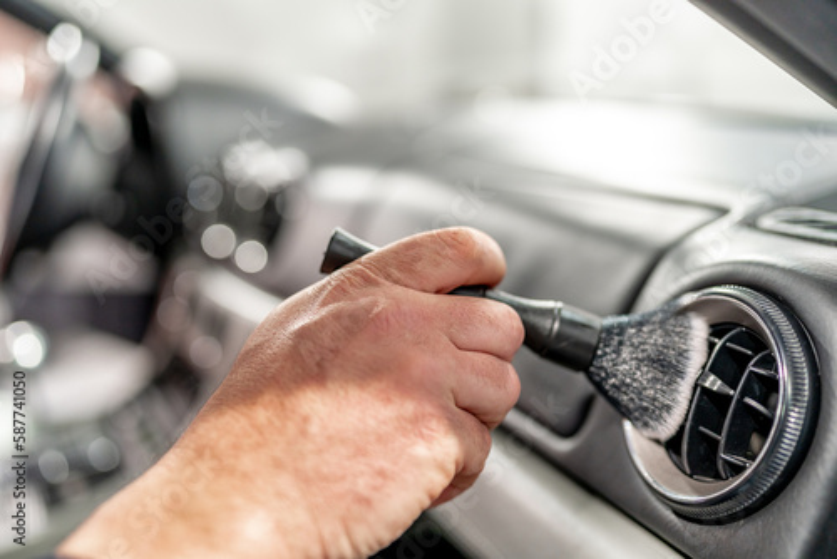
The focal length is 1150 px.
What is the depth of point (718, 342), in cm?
52.6
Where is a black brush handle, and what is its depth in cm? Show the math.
Position in the image: (538, 315)
Opposite edges: (330, 245), (595, 345)
Size in pixels = √((595 - 330)² + (345 - 245)²) = 283 px
True size ≈ 13.2 cm
Distance from the camera = focal length × true size / size in pixels = 1150 × 13.2 / 283 = 53.6 cm
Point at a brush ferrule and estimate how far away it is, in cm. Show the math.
Position in the image: (575, 338)
Opposite edges: (566, 365), (581, 310)
Size in pixels = √((581 - 566)² + (365 - 310)²) = 57 px
True size ≈ 2.7 cm
Distance from the camera = focal length × true size / size in pixels = 1150 × 2.7 / 57 = 54.5 cm
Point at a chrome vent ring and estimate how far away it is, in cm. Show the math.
Position in the image: (737, 412)
Opposite edges: (697, 519), (777, 303)
Size in pixels = √((777 - 697)² + (519 - 303)²) = 230 px
True size ≈ 10.2 cm
Distance from the camera = focal length × true size / size in pixels = 1150 × 10.2 / 230 = 51.0 cm
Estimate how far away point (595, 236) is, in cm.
65.2
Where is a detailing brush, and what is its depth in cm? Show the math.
Position in the image: (601, 347)
Opposite edges: (330, 243), (695, 380)
Size in pixels = √((695 - 330)² + (380 - 243)²) = 390 px
True size ≈ 18.4 cm
Distance from the camera = focal length × true size / size in pixels = 1150 × 18.4 / 390 = 54.3 cm
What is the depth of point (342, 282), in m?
0.528
